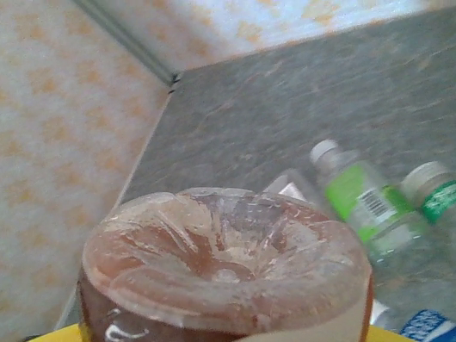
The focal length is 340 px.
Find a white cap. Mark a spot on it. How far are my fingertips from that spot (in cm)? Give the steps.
Where the fingertips would meet: at (223, 329), depth ≈ 9.3 cm
White cap: at (324, 146), depth ≈ 38.1 cm
Forward = object depth - fingertip depth = 38.1 - 9.3 = 28.8 cm
Right of the fingertips ≈ 11.6 cm
Down from the fingertips ≈ -10.0 cm
Total distance = sqrt(forward^2 + right^2 + down^2) = sqrt(28.8^2 + 11.6^2 + (-10.0)^2) = 32.6 cm
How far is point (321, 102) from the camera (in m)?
0.468
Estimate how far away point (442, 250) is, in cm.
30.4
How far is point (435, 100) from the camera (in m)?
0.367
